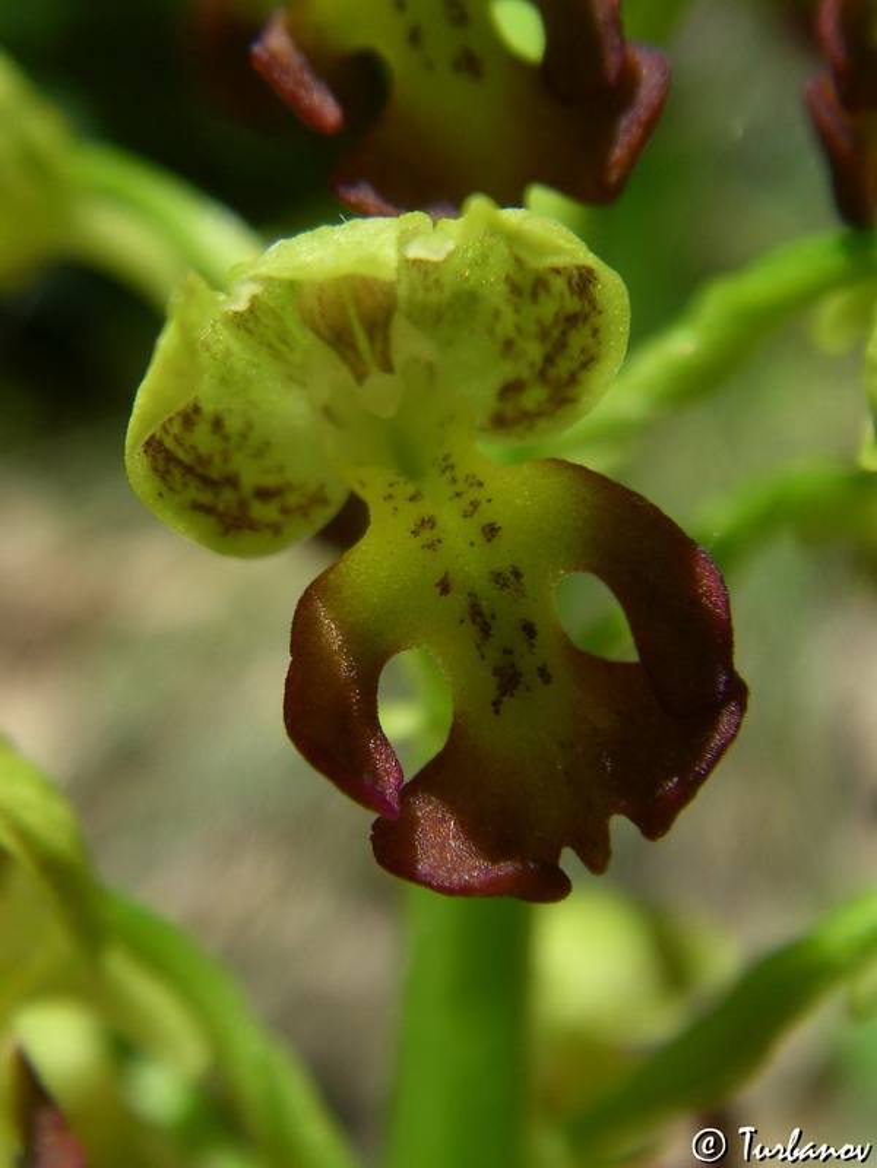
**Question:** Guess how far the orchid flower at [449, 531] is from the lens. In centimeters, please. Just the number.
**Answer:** 5.9

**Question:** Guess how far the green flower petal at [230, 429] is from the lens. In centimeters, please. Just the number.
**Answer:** 5.9

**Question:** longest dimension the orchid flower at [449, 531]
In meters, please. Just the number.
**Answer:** 0.017

